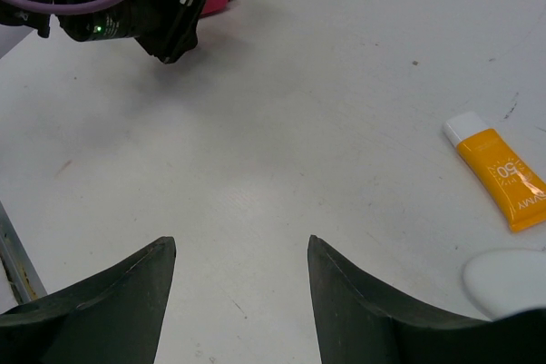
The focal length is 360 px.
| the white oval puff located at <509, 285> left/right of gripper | right |
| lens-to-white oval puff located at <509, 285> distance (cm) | 27 |
